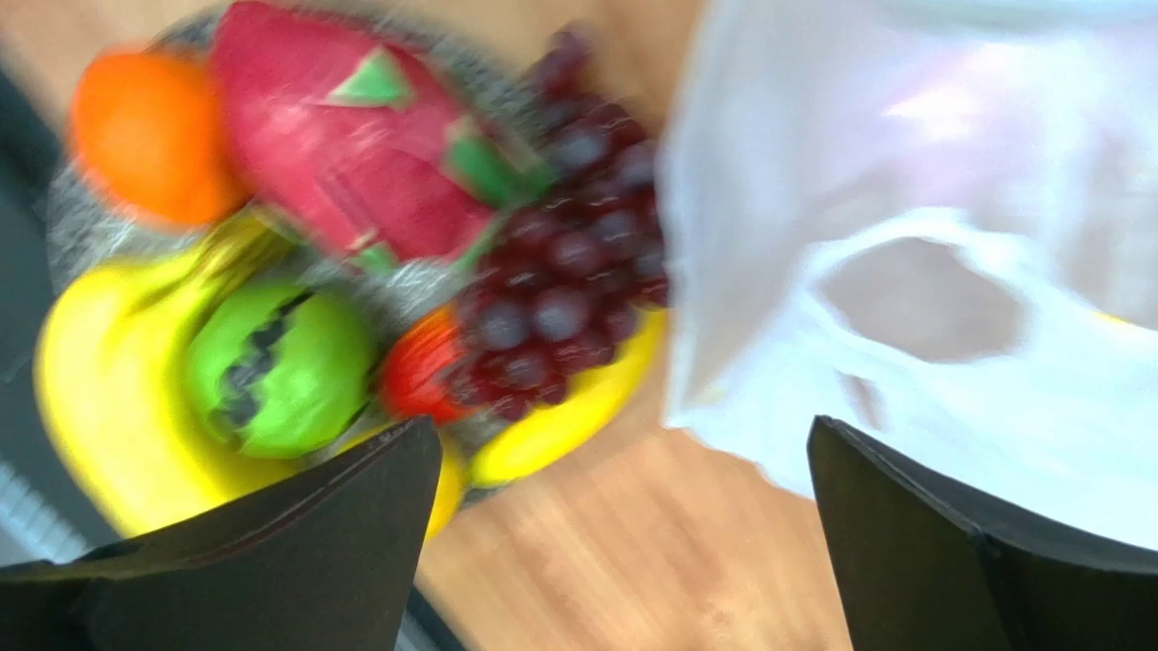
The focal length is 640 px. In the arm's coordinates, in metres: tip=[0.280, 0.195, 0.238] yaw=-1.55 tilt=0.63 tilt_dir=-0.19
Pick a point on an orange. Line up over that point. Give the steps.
Orange: at (147, 125)
Spot straight below the gripper: (586, 326)
Offset right in the image ≈ -0.168 m
Offset up in the image ≈ 0.081 m
Image right, in the arm's axes = (cos(yaw), sin(yaw)) = (cos(-1.55), sin(-1.55)) = (0.021, -1.000)
Image up, in the arm's axes = (-sin(yaw), cos(yaw)) = (1.000, 0.021)
Move = offset right * image right + offset up * image up = -0.168 * (0.021, -1.000) + 0.081 * (1.000, 0.021) = (0.077, 0.170) m
New position = tip + move = (0.280, 0.195) + (0.077, 0.170) = (0.357, 0.365) m
Length of the move = sqrt(0.077^2 + 0.170^2) = 0.187 m
Lined up already (within 0.02 m)? 0.187 >= 0.02, so no
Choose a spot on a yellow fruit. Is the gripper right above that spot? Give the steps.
Yellow fruit: at (557, 427)
Spot straight below the gripper: (586, 326)
Offset right in the image ≈ -0.012 m
Offset up in the image ≈ -0.063 m
Image right, in the arm's axes = (cos(yaw), sin(yaw)) = (cos(-1.55), sin(-1.55)) = (0.021, -1.000)
Image up, in the arm's axes = (-sin(yaw), cos(yaw)) = (1.000, 0.021)
Move = offset right * image right + offset up * image up = -0.012 * (0.021, -1.000) + (-0.063) * (1.000, 0.021) = (-0.063, 0.011) m
New position = tip + move = (0.280, 0.195) + (-0.063, 0.011) = (0.217, 0.206) m
Length of the move = sqrt((-0.063)^2 + 0.011^2) = 0.064 m
Lined up (within 0.02 m)? 0.064 >= 0.02, so no
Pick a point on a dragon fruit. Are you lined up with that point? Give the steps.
Dragon fruit: at (368, 157)
Spot straight below the gripper: (586, 326)
Offset right in the image ≈ -0.081 m
Offset up in the image ≈ 0.067 m
Image right, in the arm's axes = (cos(yaw), sin(yaw)) = (cos(-1.55), sin(-1.55)) = (0.021, -1.000)
Image up, in the arm's axes = (-sin(yaw), cos(yaw)) = (1.000, 0.021)
Move = offset right * image right + offset up * image up = -0.081 * (0.021, -1.000) + 0.067 * (1.000, 0.021) = (0.065, 0.082) m
New position = tip + move = (0.280, 0.195) + (0.065, 0.082) = (0.345, 0.277) m
Length of the move = sqrt(0.065^2 + 0.082^2) = 0.105 m
Lined up (within 0.02 m)? 0.105 >= 0.02, so no
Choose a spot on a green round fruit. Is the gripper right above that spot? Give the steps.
Green round fruit: at (283, 353)
Spot straight below the gripper: (586, 326)
Offset right in the image ≈ -0.128 m
Offset up in the image ≈ -0.013 m
Image right, in the arm's axes = (cos(yaw), sin(yaw)) = (cos(-1.55), sin(-1.55)) = (0.021, -1.000)
Image up, in the arm's axes = (-sin(yaw), cos(yaw)) = (1.000, 0.021)
Move = offset right * image right + offset up * image up = -0.128 * (0.021, -1.000) + (-0.013) * (1.000, 0.021) = (-0.016, 0.128) m
New position = tip + move = (0.280, 0.195) + (-0.016, 0.128) = (0.264, 0.323) m
Length of the move = sqrt((-0.016)^2 + 0.128^2) = 0.129 m
Lined up (within 0.02 m)? 0.129 >= 0.02, so no
